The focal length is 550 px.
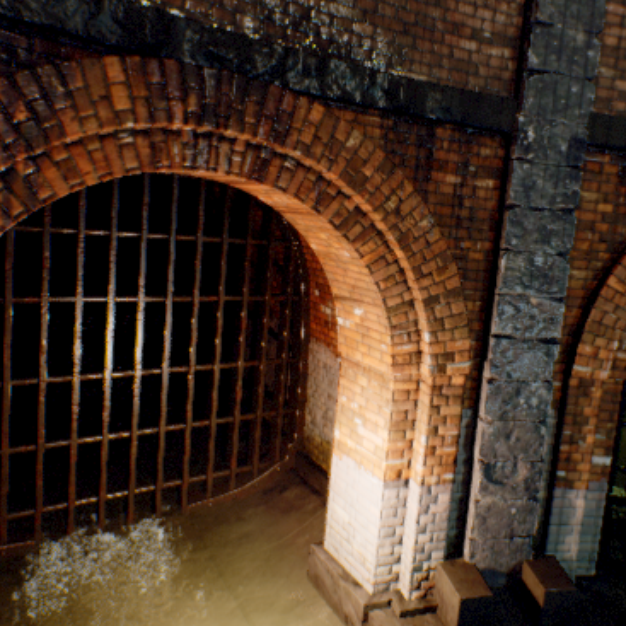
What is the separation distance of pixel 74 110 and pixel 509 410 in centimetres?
402

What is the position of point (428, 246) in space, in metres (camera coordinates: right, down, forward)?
(0.99, -0.57, 4.43)

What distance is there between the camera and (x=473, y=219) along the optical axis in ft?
15.1

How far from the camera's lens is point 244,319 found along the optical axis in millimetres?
7113

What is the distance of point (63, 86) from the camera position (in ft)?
10.6

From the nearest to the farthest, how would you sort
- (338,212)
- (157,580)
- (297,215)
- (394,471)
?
(338,212), (297,215), (394,471), (157,580)

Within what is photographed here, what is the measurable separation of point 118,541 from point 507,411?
4.79 metres

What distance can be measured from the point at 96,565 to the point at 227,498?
5.16 ft

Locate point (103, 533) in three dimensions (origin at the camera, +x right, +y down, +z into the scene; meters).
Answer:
(-2.29, 2.46, 6.85)

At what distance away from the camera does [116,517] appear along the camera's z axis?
7.16 meters

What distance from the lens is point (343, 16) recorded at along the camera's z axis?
400cm

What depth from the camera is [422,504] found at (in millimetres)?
4944

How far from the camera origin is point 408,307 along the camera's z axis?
4.66 meters

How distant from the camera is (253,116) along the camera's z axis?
378cm

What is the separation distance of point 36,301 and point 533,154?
511cm

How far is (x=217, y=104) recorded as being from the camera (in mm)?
3666

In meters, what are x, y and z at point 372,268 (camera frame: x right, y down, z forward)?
(0.52, -0.38, 4.52)

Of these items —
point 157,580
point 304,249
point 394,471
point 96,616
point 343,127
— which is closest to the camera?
point 343,127

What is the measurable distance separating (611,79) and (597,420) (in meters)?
3.26

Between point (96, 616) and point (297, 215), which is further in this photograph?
point (96, 616)

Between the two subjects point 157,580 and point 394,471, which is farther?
point 157,580

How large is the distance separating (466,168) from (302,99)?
1560mm

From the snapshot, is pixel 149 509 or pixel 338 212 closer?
pixel 338 212
